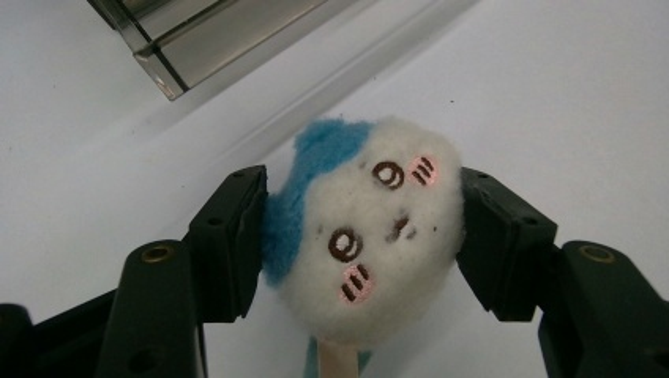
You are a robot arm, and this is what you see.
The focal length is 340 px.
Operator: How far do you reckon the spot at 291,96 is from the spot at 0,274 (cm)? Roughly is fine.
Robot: 14 centimeters.
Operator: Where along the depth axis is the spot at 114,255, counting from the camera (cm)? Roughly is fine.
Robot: 14 centimeters.
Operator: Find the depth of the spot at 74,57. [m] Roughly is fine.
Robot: 0.17 meters.
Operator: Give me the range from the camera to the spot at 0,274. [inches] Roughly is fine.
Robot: 6 inches.
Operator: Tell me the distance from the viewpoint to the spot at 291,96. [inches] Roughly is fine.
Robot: 6 inches.
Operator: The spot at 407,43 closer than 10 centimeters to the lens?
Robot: No.
